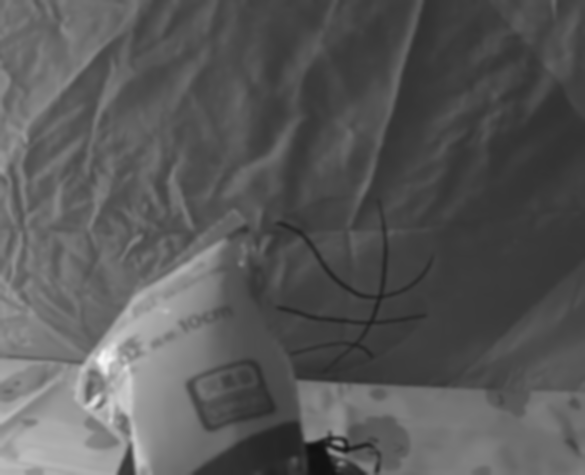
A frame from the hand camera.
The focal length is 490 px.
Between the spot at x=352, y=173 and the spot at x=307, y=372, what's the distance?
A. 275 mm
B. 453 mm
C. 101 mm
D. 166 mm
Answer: D. 166 mm
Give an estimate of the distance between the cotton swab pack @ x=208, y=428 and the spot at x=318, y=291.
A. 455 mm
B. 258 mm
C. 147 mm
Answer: B. 258 mm
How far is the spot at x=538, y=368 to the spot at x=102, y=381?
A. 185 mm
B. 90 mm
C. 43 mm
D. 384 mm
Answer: D. 384 mm
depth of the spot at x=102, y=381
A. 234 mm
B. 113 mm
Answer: B. 113 mm
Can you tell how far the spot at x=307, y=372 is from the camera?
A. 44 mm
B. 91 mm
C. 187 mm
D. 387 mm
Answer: D. 387 mm
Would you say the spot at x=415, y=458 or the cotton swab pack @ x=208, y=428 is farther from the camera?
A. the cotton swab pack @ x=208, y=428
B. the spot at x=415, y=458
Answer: B. the spot at x=415, y=458
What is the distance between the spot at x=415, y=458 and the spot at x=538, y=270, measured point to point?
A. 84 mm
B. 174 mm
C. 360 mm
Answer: B. 174 mm
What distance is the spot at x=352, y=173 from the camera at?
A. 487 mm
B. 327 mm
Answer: B. 327 mm
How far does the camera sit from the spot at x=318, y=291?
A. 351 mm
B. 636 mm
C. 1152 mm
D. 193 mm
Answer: A. 351 mm
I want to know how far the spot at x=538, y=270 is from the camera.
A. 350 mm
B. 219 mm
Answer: A. 350 mm
